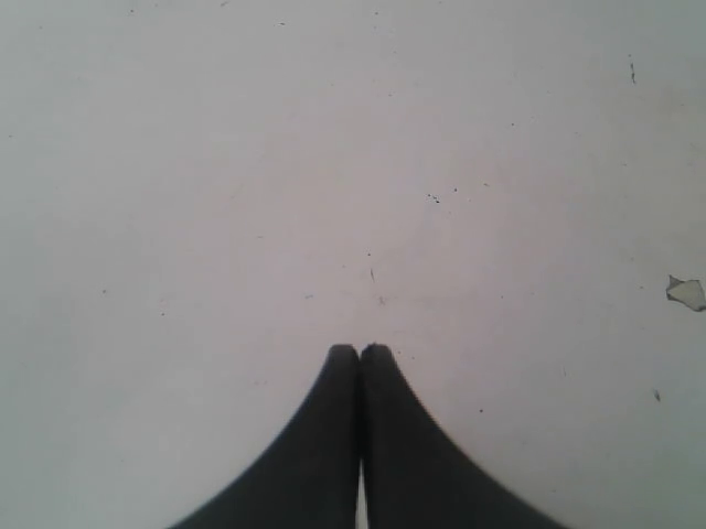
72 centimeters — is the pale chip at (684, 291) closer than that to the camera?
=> yes
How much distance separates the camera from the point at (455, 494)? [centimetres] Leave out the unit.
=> 7
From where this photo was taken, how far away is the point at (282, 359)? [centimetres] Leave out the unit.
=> 25
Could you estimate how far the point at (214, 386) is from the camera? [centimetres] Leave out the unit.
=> 24
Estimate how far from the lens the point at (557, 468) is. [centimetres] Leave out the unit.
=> 23
